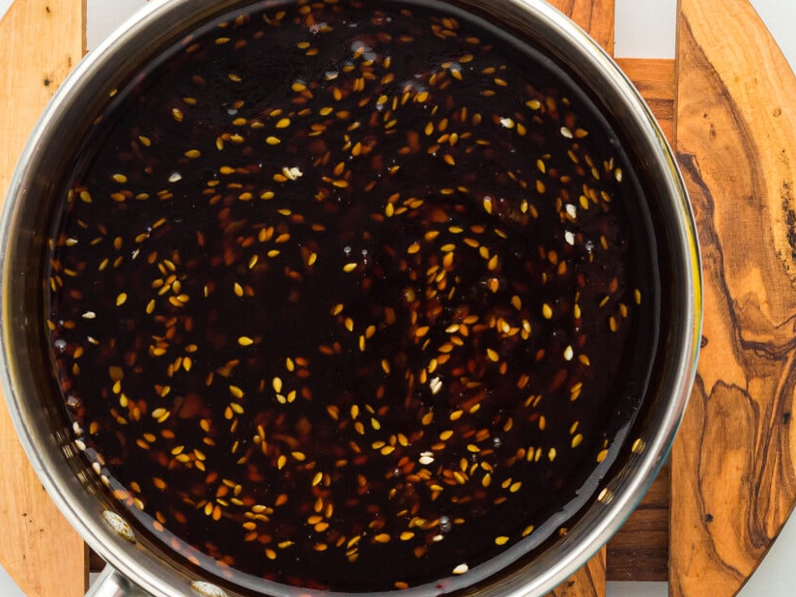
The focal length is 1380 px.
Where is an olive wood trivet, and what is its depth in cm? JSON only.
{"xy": [728, 198], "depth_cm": 31.7}
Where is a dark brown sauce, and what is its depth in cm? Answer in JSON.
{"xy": [351, 298], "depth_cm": 30.2}
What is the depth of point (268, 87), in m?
0.303
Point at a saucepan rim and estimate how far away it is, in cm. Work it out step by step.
Pixel: (29, 300)
Endpoints: (123, 572), (546, 3)
Apparent span = sqrt((546 - 123)^2 + (572 - 3)^2) = 709 px
Physical span: about 14.7 cm
Depth = focal length * physical span / apparent span = 1380 * 14.7 / 709 = 28.6 cm
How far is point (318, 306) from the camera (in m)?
0.302
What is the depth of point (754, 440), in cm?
32.3
